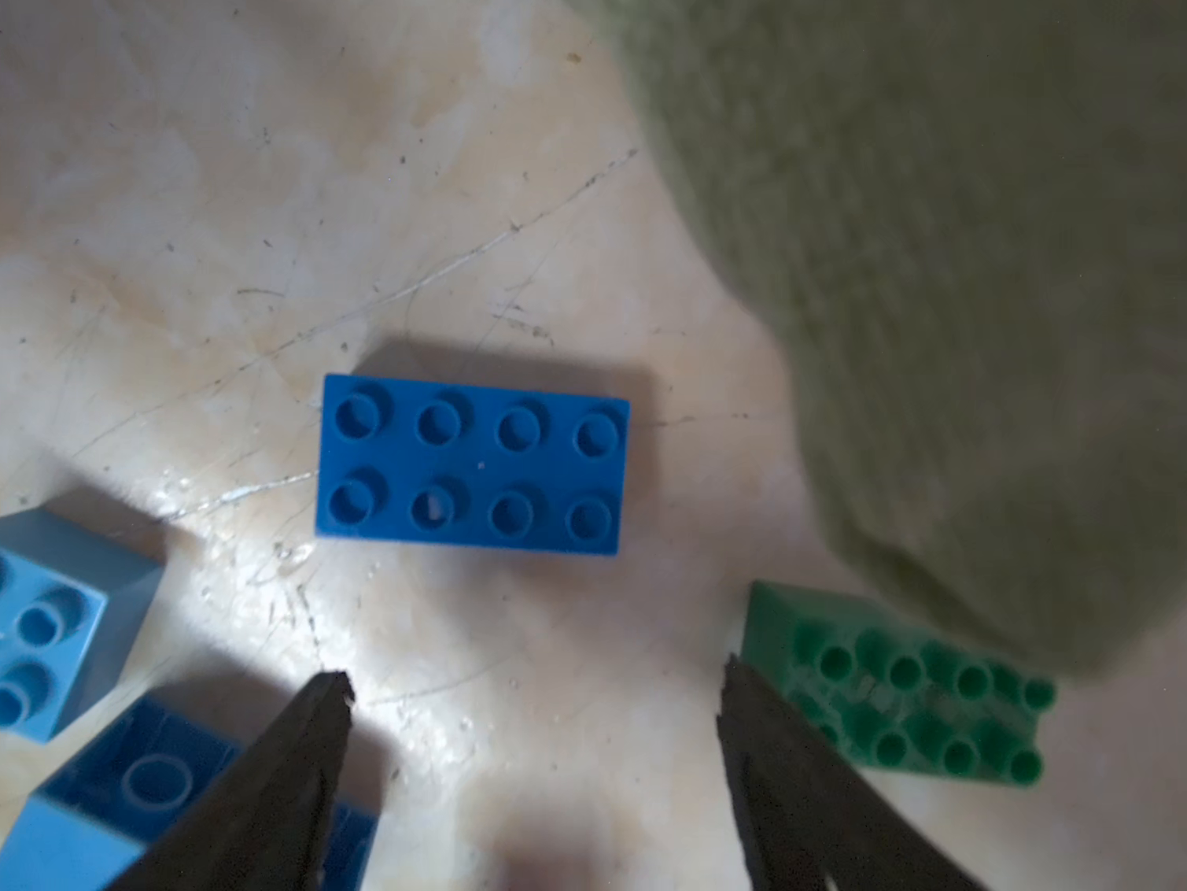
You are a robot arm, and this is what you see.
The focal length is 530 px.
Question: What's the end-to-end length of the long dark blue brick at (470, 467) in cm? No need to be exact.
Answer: 6

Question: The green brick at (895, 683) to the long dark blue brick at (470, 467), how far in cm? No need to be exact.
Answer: 11

